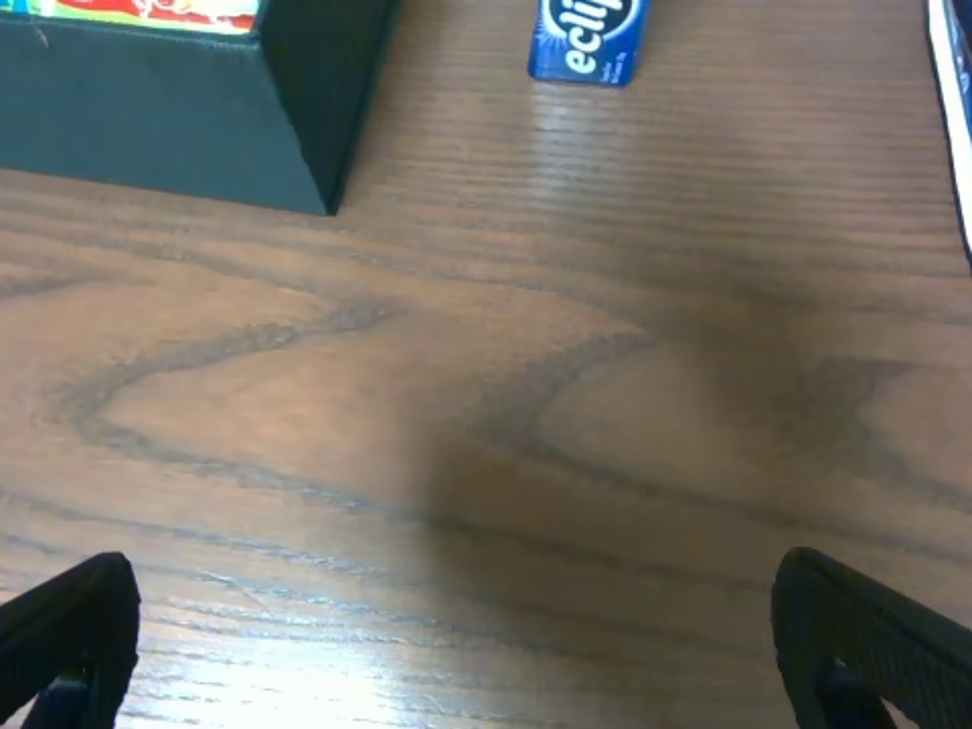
### Nudging the small blue packet at pixel (588, 33) sideways with fingers on its left side in the camera's view: away from the gripper or toward the gripper?
Away from the gripper.

### Would moving the gripper right in the camera's view bring it closer to the small blue packet at pixel (588, 33)?
Yes.

### Does the left half of the photo contain more or less of the matte dark square cardboard box at pixel (205, 114) than the right half?
More.

